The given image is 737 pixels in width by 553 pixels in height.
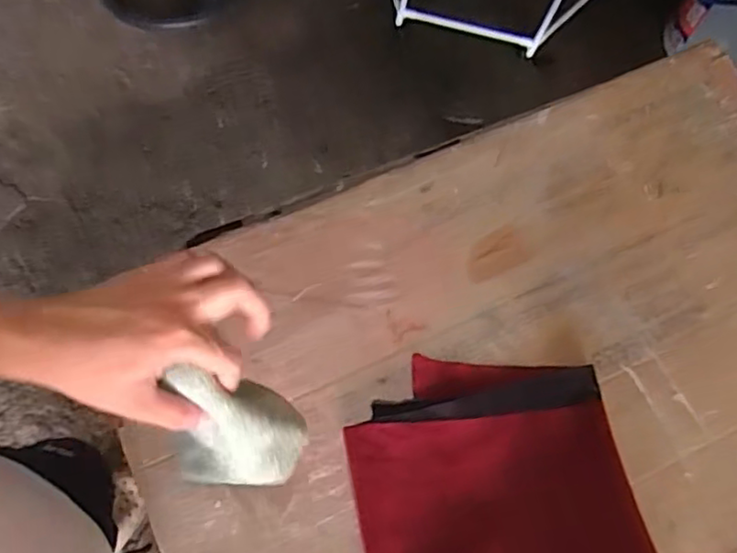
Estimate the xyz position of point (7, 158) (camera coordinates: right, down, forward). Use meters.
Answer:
(-0.907, -0.298, 1.566)

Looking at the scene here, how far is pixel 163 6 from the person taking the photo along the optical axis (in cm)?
177.9

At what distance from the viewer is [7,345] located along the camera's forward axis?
360 mm

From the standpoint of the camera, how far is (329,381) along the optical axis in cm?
69.4

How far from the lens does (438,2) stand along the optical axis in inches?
78.52

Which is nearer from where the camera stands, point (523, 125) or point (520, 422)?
point (520, 422)

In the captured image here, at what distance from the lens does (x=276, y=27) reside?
1781mm

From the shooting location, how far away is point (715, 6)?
1755 millimetres

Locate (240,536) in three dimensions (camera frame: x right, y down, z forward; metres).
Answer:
(-0.126, 0.255, 0.625)

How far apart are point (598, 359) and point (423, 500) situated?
254 millimetres

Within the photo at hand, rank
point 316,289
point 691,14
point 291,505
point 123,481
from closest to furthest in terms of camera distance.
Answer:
1. point 291,505
2. point 316,289
3. point 123,481
4. point 691,14

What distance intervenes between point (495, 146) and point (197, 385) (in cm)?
54.7

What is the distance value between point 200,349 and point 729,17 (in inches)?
71.82

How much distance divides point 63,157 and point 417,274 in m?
1.226

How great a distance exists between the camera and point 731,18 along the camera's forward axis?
1742 millimetres

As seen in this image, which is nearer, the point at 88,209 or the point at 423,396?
the point at 423,396

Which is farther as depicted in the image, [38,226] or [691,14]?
[691,14]

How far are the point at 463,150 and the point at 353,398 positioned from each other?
0.342 m

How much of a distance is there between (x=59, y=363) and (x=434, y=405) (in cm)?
41.5

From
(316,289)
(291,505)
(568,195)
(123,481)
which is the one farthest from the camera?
(123,481)

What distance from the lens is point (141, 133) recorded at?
1649mm

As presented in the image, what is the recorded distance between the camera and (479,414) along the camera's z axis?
685 mm

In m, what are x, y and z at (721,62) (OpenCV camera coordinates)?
(0.468, -0.284, 0.917)
